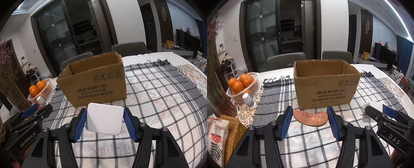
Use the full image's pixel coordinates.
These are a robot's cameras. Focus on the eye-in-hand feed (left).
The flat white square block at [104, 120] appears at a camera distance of ten centimetres.
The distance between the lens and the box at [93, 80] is twenty-four centimetres.
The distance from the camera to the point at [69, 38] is one hundred twenty centimetres.
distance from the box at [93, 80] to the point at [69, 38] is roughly one hundred fifty centimetres
